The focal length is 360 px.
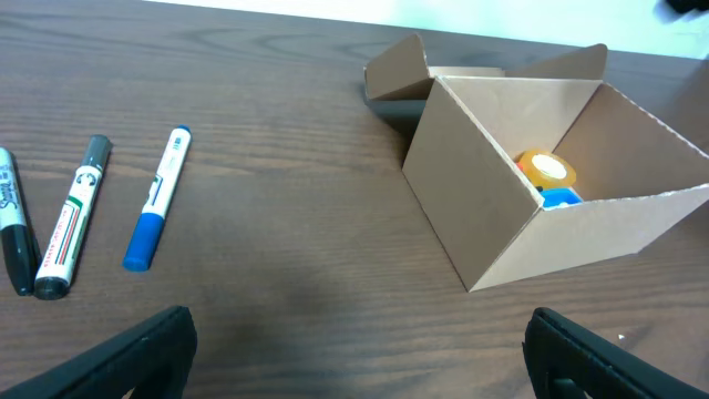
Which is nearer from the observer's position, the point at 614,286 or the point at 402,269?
the point at 402,269

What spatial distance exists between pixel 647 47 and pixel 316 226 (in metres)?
0.89

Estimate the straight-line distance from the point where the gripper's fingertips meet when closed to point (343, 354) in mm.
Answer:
139

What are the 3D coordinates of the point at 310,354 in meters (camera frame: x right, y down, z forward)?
(-0.028, 0.092, 0.216)

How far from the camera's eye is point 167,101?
13.88 inches

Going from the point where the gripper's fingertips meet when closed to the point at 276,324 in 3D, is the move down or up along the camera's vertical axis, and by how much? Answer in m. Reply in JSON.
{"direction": "down", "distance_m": 0.044}

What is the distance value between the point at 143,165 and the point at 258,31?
29.2cm

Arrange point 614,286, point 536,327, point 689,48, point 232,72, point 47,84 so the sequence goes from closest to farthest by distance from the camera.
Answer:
point 536,327 < point 614,286 < point 47,84 < point 232,72 < point 689,48

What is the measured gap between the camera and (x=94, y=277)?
0.22 metres

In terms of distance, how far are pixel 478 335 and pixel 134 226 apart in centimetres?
25.0

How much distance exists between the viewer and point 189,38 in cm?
44.6

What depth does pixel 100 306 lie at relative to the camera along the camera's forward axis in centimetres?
21.1

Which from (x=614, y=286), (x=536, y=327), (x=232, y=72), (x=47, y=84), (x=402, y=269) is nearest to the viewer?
(x=536, y=327)

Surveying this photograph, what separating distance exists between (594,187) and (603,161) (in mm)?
28

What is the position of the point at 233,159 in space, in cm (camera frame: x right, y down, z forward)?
(-10.9, -3.6, 31.6)

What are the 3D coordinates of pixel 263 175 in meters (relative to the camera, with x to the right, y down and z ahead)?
(-0.080, -0.021, 0.309)

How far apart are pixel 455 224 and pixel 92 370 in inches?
9.52

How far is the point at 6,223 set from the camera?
8.69 inches

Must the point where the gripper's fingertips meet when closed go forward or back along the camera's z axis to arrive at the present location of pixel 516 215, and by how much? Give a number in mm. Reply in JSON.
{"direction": "forward", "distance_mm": 117}

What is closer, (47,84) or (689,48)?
(47,84)

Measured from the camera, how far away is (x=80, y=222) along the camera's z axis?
0.23 meters

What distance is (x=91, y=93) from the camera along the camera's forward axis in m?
0.34

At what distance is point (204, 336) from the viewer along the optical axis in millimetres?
211

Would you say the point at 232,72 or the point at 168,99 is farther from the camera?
the point at 232,72

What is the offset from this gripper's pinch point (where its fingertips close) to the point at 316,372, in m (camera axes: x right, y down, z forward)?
(-0.023, 0.067, 0.114)

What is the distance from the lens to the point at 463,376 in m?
0.22

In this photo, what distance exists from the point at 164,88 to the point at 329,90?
0.576 feet
